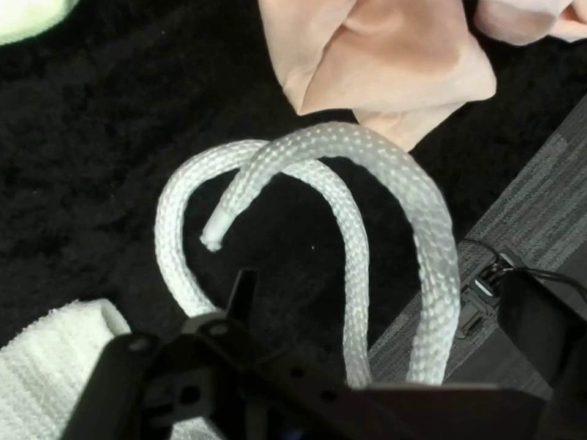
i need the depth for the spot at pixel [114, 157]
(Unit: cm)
22.6 cm
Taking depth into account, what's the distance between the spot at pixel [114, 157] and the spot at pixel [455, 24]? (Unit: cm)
17.1 cm
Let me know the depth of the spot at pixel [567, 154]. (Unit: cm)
122.0 cm
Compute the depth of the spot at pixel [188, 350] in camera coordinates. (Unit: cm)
11.3 cm
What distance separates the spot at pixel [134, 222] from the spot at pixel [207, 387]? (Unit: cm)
14.3 cm
